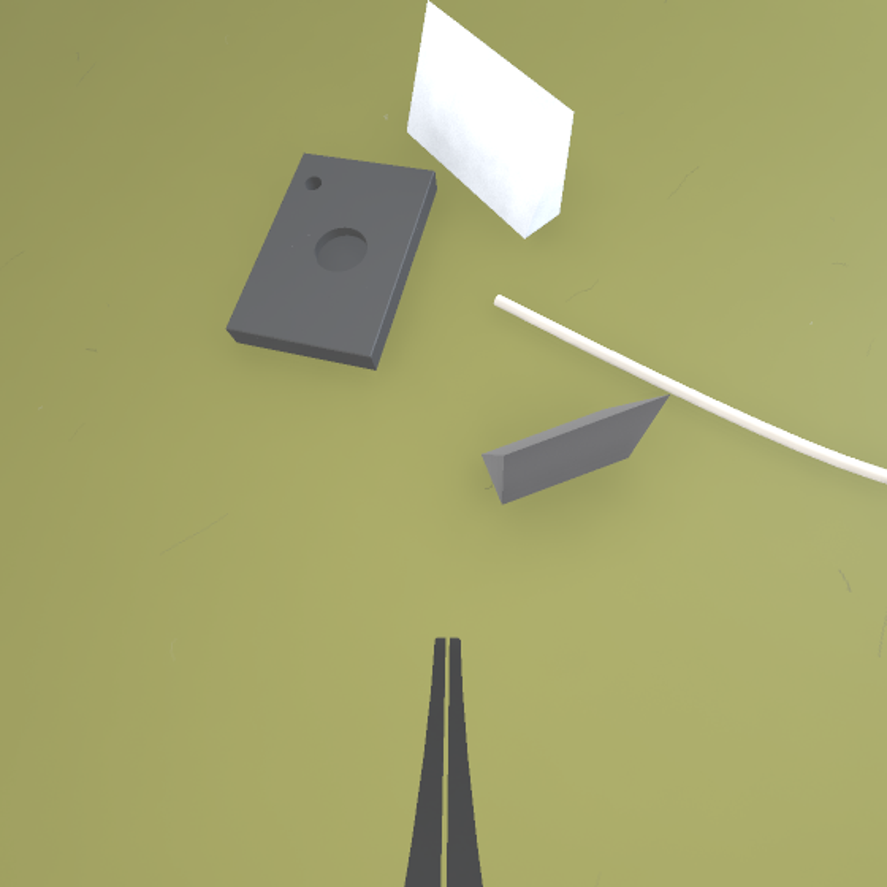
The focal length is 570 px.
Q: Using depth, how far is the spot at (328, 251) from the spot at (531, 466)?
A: 14.7 centimeters.
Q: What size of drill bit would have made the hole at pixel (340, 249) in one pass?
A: 2.4 centimeters.
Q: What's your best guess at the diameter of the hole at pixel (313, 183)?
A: 0.8 centimeters.
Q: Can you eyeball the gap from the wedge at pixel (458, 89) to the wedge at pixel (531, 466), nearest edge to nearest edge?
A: 9.1 centimeters.
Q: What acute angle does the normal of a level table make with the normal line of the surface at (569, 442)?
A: 90°.
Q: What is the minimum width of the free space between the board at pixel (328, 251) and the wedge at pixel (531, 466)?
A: 5.9 centimeters.
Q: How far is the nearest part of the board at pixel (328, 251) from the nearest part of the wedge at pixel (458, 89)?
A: 1.2 centimeters.
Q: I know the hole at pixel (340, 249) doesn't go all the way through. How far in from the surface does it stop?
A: 0.5 centimeters.
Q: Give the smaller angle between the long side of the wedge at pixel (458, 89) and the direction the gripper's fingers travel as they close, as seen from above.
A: 51°.
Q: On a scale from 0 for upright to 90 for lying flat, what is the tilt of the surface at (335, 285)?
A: 90°.
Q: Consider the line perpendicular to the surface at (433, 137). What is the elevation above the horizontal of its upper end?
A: 22°.
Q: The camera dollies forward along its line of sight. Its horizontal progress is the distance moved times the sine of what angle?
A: 21°.
